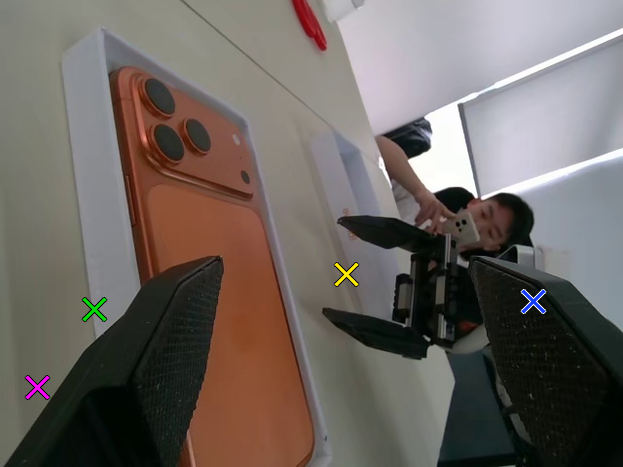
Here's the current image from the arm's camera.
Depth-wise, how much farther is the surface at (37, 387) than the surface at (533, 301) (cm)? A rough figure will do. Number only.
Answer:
2
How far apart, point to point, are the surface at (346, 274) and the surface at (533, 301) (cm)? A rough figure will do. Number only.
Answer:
27
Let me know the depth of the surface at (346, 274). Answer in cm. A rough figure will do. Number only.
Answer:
34
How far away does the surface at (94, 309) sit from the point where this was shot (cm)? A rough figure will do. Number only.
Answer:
12
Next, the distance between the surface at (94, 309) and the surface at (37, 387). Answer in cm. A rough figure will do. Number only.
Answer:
3
